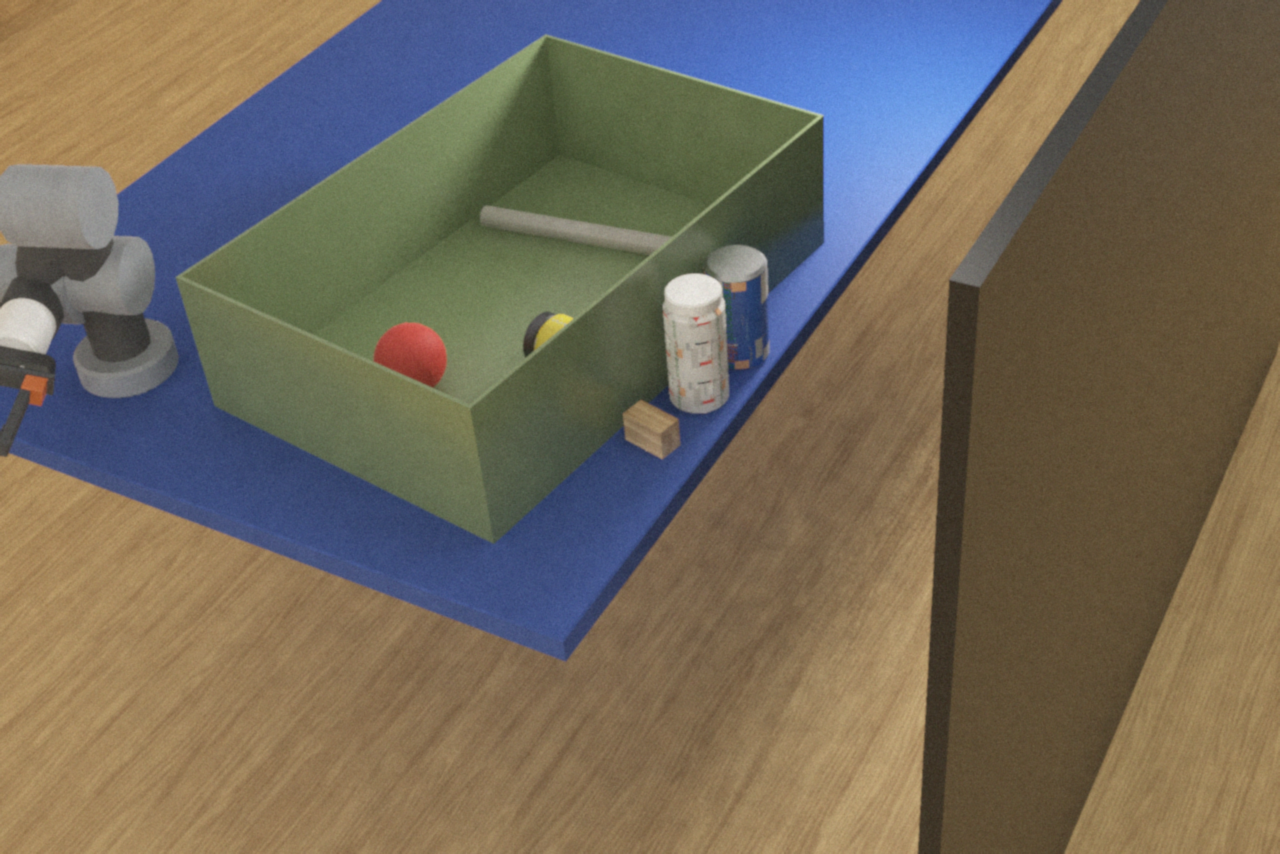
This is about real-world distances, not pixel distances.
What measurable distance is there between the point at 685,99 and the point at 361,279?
43.3 cm

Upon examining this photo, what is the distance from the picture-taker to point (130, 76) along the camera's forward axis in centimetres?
397.3

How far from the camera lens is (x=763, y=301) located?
69.44 inches

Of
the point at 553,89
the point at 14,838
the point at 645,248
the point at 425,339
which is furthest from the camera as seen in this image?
the point at 14,838

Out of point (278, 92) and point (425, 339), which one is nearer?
point (425, 339)

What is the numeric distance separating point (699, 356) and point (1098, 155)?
551 millimetres

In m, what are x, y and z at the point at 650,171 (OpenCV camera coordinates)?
(0.013, -0.316, 2.088)

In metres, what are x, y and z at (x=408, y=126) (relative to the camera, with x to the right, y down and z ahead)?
(-0.264, -0.342, 1.921)

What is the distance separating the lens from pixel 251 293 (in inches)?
71.21

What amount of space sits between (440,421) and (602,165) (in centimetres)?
67.2

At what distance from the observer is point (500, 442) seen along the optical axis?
5.181 feet

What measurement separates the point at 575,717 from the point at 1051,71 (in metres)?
2.016

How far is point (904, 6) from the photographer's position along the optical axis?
2.426 m

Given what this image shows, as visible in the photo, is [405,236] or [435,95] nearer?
[405,236]

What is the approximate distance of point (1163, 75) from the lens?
4.526 feet

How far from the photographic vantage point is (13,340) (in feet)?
5.554

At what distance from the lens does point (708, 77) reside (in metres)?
2.308

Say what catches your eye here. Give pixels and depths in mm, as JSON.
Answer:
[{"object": "jar", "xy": [696, 343], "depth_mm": 1692}]
